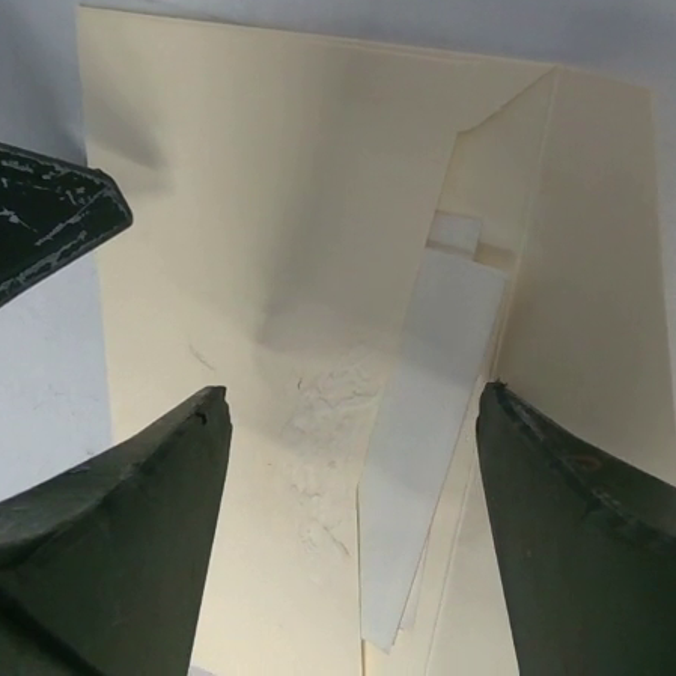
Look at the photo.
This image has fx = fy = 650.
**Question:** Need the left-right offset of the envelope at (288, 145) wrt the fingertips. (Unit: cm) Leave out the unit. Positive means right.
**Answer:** -1.4

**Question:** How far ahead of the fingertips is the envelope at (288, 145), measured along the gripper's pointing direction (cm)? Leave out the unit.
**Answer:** 4.3

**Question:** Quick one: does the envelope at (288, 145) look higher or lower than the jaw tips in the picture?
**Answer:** higher

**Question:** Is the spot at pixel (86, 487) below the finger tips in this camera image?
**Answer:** yes

